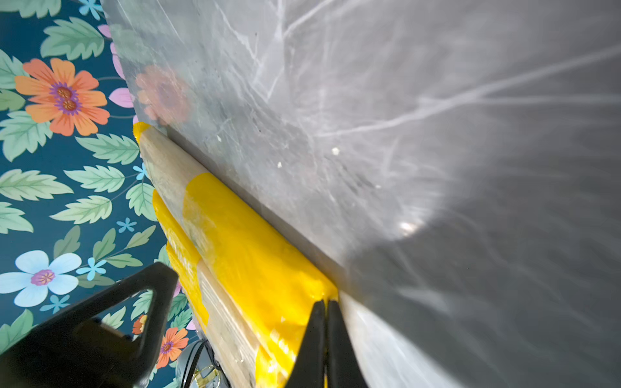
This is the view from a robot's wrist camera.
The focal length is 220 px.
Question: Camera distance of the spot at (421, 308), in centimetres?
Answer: 8.0

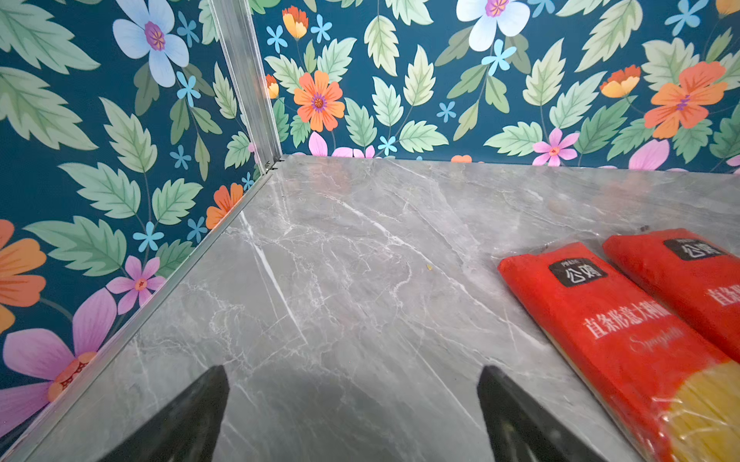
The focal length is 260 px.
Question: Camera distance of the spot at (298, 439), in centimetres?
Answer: 15.7

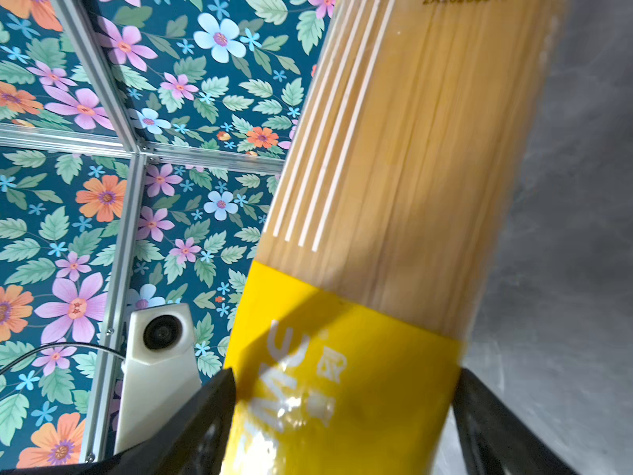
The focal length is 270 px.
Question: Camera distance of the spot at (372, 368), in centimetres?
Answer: 7.2

